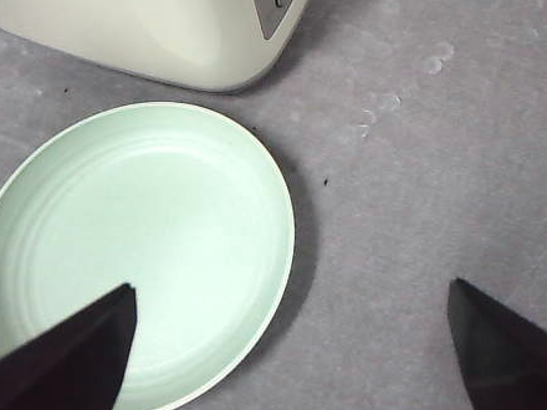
Q: lateral offset of the plate at (132,255) from the end effector's fingertips. Give it in centimetres.
10.3 left
Along the line the hand is pointing, how far ahead of the fingertips does the plate at (132,255) lie? Give it in centimetres.
21.0
